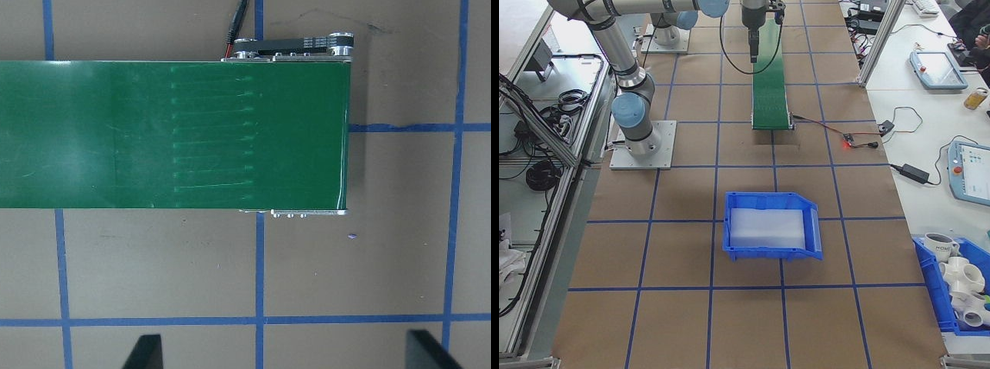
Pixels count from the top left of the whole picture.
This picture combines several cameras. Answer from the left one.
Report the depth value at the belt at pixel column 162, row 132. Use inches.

16 inches

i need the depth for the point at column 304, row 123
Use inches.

16 inches

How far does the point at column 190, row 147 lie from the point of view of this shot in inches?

16 inches

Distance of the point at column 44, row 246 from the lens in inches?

19 inches

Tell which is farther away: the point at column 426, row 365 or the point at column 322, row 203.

the point at column 322, row 203

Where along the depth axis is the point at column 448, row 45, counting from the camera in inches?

18 inches

